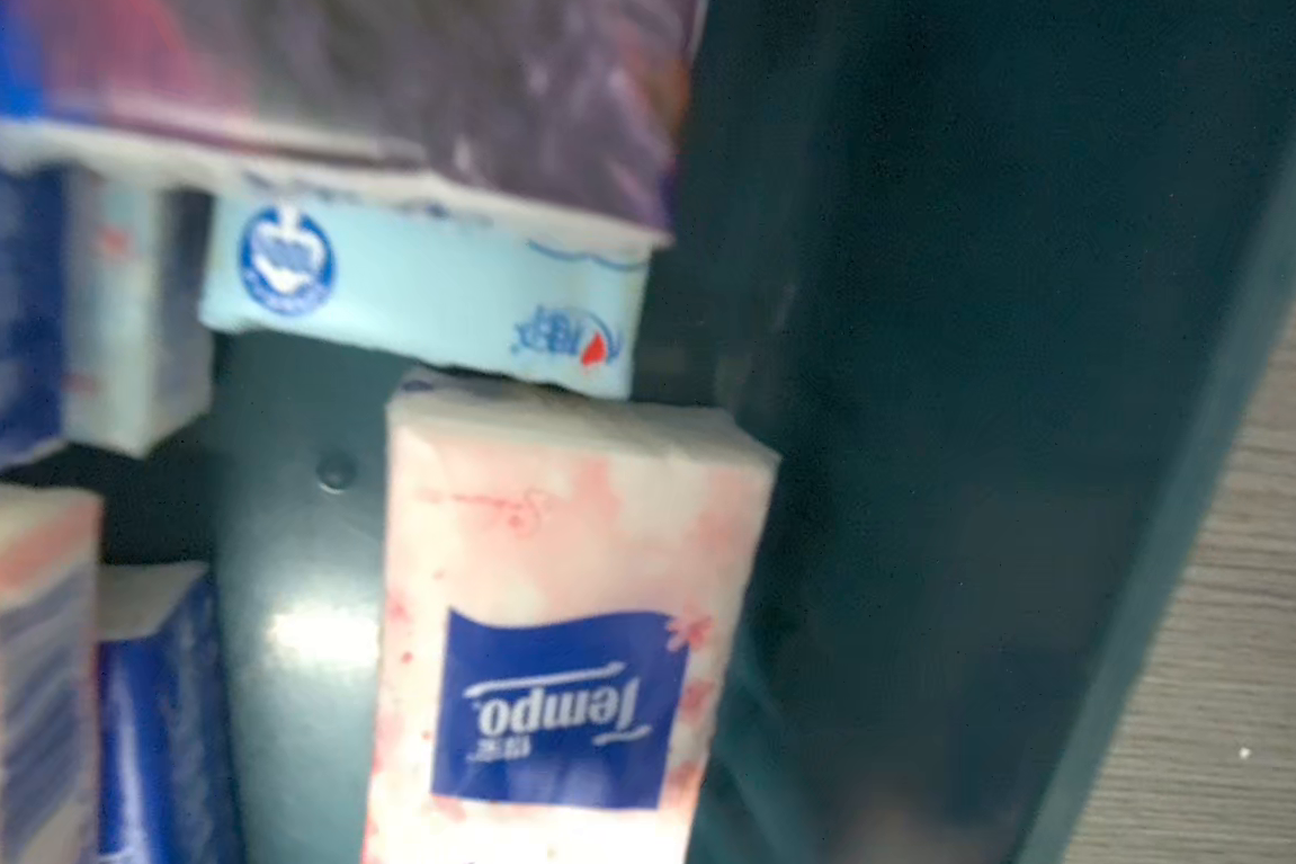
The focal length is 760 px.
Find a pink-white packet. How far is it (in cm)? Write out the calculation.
Position in the image: (559, 640)
Edges: (381, 643), (720, 687)
Apparent size = √((720 − 381)² + (687 − 643)²) = 342 px
True size ≈ 4.4 cm
Distance = focal length × true size / apparent size = 760 × 4.4 / 342 = 9.8 cm
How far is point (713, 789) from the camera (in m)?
0.137
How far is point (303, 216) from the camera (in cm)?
7.7
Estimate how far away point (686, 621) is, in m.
0.097
